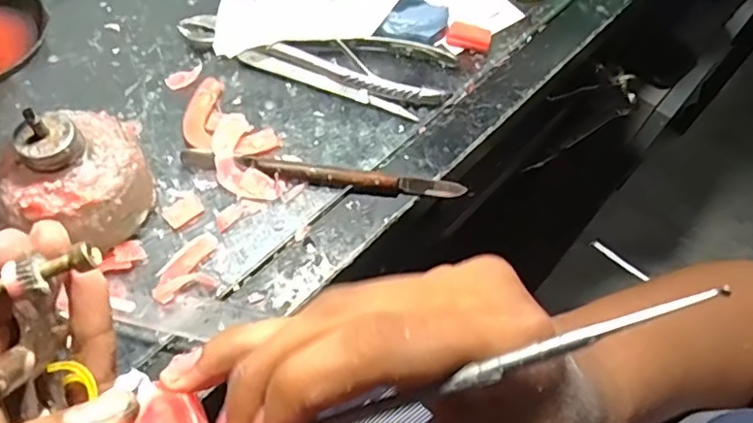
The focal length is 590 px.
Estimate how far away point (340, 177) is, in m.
0.35
